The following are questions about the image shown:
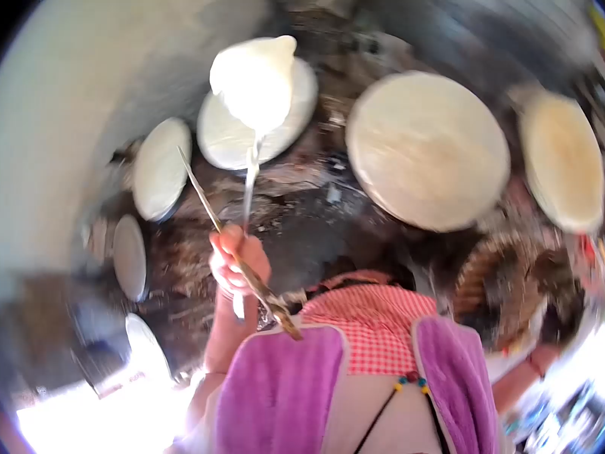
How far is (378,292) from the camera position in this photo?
365 millimetres

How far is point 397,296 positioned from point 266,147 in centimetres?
44.8

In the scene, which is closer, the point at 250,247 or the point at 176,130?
the point at 250,247

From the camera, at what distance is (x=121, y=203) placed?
3.533 ft

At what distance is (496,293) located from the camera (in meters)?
0.44

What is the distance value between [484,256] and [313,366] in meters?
0.55

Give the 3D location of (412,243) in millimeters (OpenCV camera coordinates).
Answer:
(546, 86, 1060)

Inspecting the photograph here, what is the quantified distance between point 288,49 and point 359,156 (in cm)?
36.5

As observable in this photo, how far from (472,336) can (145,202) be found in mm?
1033

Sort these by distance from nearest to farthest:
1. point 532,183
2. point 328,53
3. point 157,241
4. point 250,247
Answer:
point 250,247
point 532,183
point 157,241
point 328,53

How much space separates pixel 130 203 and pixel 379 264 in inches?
58.22

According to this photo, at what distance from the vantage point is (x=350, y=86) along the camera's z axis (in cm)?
117.9

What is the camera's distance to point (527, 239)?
42.2 centimetres

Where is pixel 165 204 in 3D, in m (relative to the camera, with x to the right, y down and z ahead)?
(-0.496, -0.079, 0.729)

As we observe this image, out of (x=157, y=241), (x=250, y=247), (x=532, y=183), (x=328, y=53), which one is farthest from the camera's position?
(x=328, y=53)

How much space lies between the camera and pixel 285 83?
0.17 metres

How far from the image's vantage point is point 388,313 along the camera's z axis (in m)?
0.31

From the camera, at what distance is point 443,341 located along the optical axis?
225mm

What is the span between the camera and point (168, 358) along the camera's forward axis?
95.1cm

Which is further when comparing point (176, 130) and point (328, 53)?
point (328, 53)

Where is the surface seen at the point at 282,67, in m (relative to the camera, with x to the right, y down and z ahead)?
(-0.019, -0.130, 0.157)

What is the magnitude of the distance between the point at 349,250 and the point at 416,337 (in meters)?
1.06
